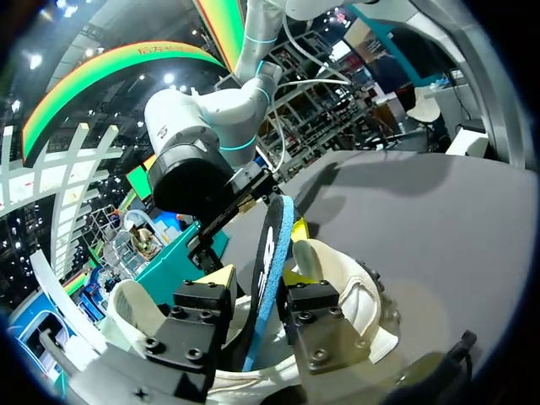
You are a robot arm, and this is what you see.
Which one is closer to the lens, point (x=122, y=142) or point (x=326, y=141), in this image?
Answer:
point (x=326, y=141)
closest to cam between point (x=346, y=224) and point (x=176, y=258)?
Answer:
point (x=346, y=224)
So which is further, point (x=282, y=92) or point (x=116, y=245)?
Answer:
point (x=116, y=245)
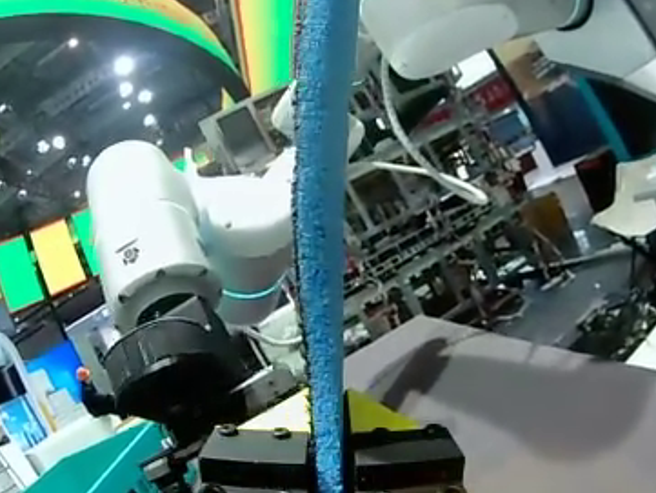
Which one is closer to the lens, point (x=447, y=117) or point (x=180, y=413), in this image?
Answer:
point (x=180, y=413)
closest to cam between point (x=228, y=217) and point (x=442, y=150)?
Answer:
point (x=228, y=217)
So which is further, point (x=562, y=244) or point (x=507, y=361)?
Answer:
point (x=562, y=244)
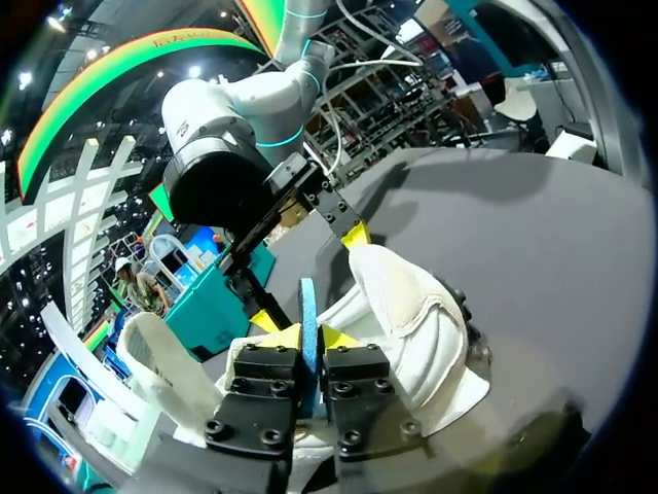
Which one is closer to the lens, point (x=392, y=75) or point (x=266, y=168), in this image?
Answer:
point (x=266, y=168)
closest to cam between point (x=196, y=287) and point (x=203, y=147)?
Answer:
point (x=203, y=147)
So which is further, point (x=290, y=254) or point (x=399, y=215)?
Answer:
point (x=290, y=254)
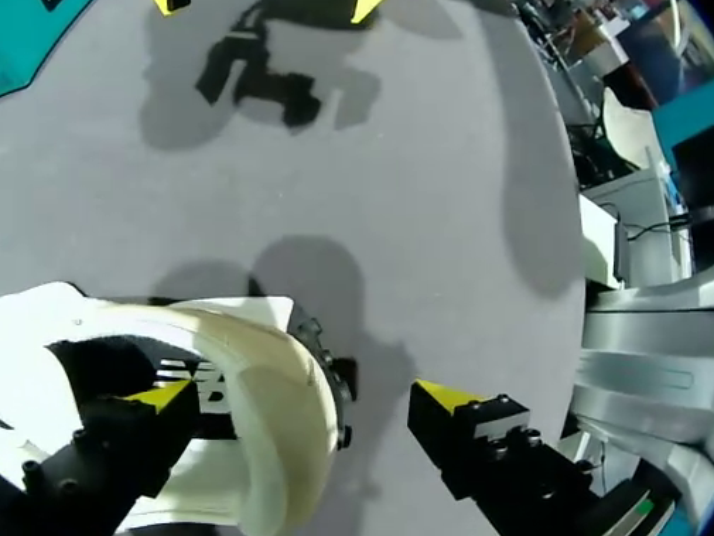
Which one is closer to the lens, point (x=460, y=320) or point (x=150, y=279), in this image?
Answer:
point (x=150, y=279)
closest to cam between point (x=498, y=351) and point (x=273, y=190)?
Answer:
point (x=273, y=190)
So which is further, point (x=511, y=316) or point (x=207, y=222)?
Answer:
point (x=511, y=316)
